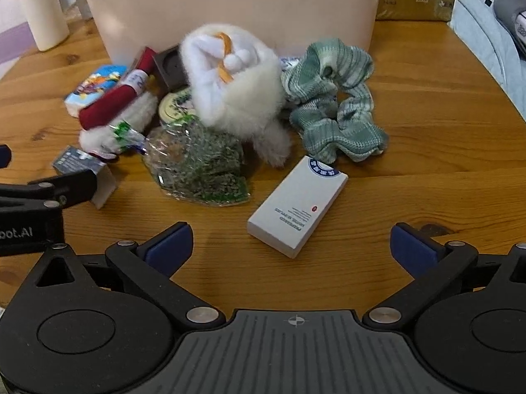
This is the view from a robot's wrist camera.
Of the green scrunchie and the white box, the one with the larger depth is the green scrunchie.
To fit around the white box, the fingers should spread 0.032 m.
